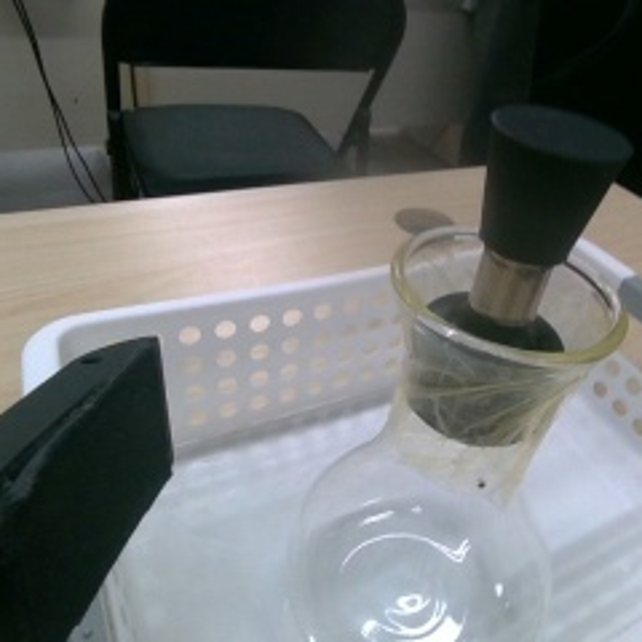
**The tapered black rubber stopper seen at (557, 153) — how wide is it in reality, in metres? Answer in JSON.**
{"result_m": 0.021}

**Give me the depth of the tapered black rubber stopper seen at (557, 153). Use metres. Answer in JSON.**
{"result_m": 0.101}

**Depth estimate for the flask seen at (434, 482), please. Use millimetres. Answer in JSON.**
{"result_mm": 149}

